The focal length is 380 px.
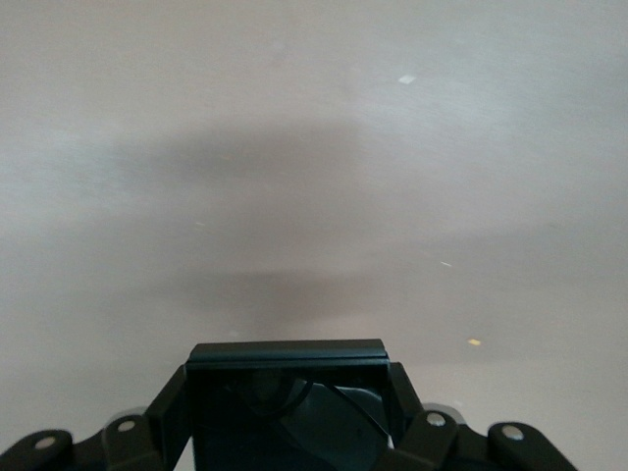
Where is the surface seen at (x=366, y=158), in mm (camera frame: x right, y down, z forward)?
(31, -48, 233)

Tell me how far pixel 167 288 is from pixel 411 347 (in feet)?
0.58

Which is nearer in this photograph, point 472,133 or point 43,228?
point 472,133

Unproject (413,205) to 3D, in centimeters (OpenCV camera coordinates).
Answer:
(6.1, -2.0, 23.9)

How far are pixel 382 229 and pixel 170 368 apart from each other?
187 mm

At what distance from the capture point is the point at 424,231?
0.24 metres

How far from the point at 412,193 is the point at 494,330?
0.365ft

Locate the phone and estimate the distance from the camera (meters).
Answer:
(285,358), 0.135 meters

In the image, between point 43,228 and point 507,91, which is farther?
point 43,228

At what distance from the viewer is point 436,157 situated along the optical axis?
230mm

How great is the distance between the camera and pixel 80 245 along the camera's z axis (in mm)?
260

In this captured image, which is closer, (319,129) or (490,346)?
(319,129)

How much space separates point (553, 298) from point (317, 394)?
0.639ft

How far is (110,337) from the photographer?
0.28 m

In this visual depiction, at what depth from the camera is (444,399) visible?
27.4 centimetres

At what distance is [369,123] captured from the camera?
0.23 meters

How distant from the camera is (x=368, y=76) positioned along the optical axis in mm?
221

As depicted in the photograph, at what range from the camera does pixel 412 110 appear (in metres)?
0.22
